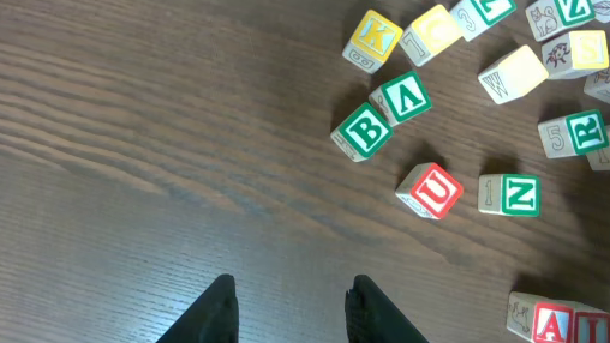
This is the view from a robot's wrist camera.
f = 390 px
If the cube at (485,7) should be pushed toward the block at (376,37), do the fingers go on its right or left side in the camera image?
1) left
2) right
2
If I want to set a napkin beside the block at (376,37) on the side away from the cube at (485,7), which side of the block at (376,37) is that in the image, left or right?
1) right
2) left
2
